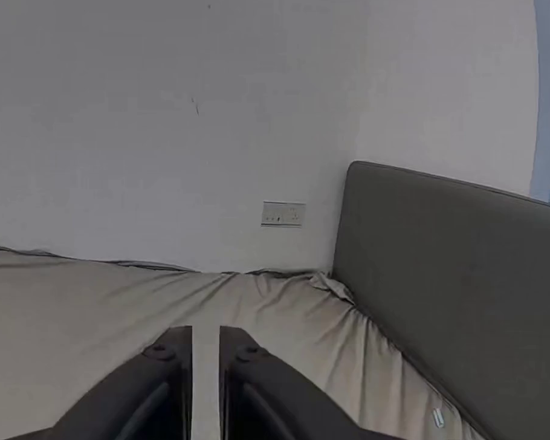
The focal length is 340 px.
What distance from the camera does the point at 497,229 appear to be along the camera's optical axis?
2.208 feet

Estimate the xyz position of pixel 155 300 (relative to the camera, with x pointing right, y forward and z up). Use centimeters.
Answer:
(-37.7, 104.7, -26.8)

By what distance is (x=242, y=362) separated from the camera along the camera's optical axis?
0.087 meters

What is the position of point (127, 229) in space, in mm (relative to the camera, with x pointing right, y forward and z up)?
(-565, 1243, -43)

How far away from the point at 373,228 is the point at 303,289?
0.363 m

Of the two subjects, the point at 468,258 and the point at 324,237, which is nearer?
the point at 468,258

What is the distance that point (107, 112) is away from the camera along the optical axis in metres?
1.109

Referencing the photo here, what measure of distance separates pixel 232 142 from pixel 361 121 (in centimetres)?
55.1

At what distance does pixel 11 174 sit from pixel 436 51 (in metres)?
1.581

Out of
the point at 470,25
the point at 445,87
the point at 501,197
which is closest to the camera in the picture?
the point at 501,197

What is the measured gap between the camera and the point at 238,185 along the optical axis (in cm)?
131.8

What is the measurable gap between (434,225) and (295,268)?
0.713 m

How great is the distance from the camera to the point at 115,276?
1.149 meters

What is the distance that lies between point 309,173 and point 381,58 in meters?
0.542

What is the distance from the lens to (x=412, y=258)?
3.175ft

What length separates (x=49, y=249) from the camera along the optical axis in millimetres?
1172

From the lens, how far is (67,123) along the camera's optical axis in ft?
3.528

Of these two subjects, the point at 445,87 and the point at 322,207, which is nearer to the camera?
the point at 445,87

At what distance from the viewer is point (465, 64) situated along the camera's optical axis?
815 mm

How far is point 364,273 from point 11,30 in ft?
5.351

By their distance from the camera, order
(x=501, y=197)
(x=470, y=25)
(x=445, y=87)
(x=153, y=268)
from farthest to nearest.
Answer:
1. (x=153, y=268)
2. (x=445, y=87)
3. (x=470, y=25)
4. (x=501, y=197)

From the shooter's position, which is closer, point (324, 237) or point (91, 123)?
point (91, 123)

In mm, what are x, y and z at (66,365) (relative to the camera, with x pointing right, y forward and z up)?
(-458, 643, -350)
